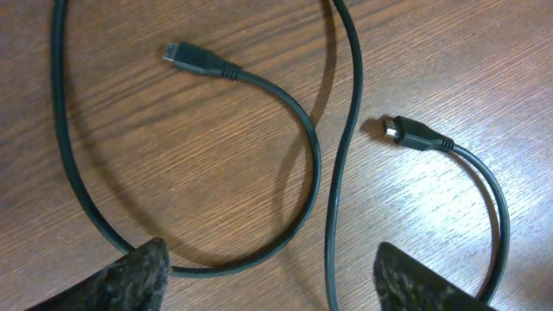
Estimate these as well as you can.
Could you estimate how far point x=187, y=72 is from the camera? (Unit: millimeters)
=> Close to 170 millimeters.
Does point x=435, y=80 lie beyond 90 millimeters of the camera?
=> yes
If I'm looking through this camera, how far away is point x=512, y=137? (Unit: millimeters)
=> 214 millimeters or so.
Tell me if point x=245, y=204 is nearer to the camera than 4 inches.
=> no
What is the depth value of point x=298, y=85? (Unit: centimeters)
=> About 18.3 centimeters.
